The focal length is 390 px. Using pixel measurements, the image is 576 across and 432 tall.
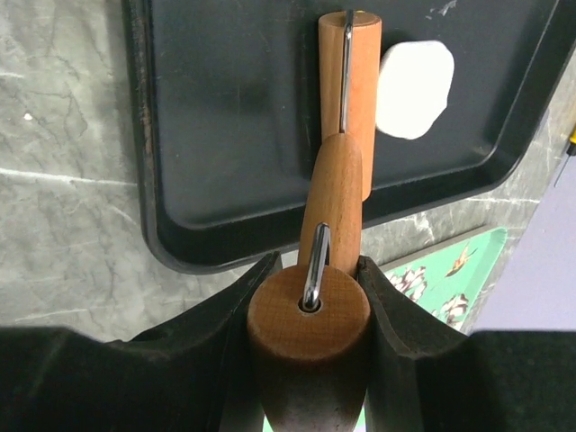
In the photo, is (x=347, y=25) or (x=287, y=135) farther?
(x=287, y=135)

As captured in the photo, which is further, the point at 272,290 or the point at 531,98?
the point at 531,98

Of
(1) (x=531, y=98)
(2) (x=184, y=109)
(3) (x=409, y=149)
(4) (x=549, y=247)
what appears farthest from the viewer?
(4) (x=549, y=247)

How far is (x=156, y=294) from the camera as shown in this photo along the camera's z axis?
23.7 cm

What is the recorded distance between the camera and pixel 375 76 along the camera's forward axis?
0.20 metres

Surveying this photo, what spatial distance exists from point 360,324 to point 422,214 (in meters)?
0.29

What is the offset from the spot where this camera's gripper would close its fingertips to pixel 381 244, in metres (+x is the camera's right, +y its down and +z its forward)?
(0.073, 0.007, 0.195)

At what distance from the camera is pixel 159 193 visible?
0.20m

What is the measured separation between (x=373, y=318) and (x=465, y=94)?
26.4 centimetres

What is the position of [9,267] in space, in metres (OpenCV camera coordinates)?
(-0.121, 0.023, 0.184)

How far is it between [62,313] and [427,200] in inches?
10.13

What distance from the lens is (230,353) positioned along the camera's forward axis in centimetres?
8.3

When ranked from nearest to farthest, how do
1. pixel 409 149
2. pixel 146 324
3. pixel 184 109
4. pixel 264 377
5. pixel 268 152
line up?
pixel 264 377 → pixel 184 109 → pixel 268 152 → pixel 146 324 → pixel 409 149

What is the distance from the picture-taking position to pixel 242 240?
0.23m

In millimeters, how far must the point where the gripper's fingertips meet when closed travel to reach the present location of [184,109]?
96

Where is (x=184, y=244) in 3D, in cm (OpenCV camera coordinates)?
(-5.5, 1.5, 21.6)

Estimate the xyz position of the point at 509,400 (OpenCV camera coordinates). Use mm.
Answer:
(18, 15, 29)

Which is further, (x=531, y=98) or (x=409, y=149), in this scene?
(x=531, y=98)

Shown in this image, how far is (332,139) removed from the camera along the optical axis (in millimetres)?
184

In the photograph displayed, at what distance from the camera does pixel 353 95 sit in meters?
0.20

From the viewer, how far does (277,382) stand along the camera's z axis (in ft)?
0.30

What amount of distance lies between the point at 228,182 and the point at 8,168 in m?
0.10

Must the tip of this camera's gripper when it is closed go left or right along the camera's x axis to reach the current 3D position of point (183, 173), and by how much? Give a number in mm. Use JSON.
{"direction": "left", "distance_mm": 63}

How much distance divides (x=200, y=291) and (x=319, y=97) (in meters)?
0.14

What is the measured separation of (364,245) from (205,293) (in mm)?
142

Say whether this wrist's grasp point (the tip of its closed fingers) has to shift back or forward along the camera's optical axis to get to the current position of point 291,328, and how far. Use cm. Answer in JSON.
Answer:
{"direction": "back", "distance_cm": 5.7}

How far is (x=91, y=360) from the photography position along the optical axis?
0.141 feet
